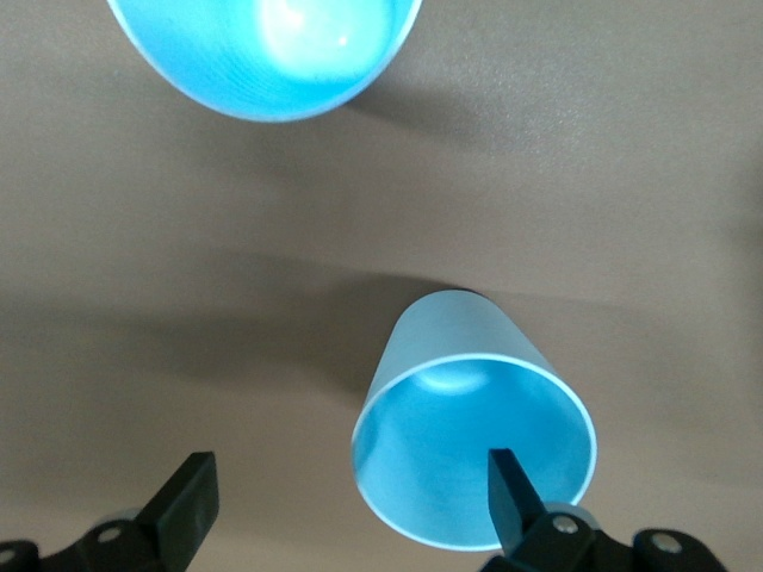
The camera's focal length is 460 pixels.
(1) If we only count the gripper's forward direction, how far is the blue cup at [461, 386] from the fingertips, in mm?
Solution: 65
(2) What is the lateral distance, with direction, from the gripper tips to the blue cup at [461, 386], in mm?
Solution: right: 50
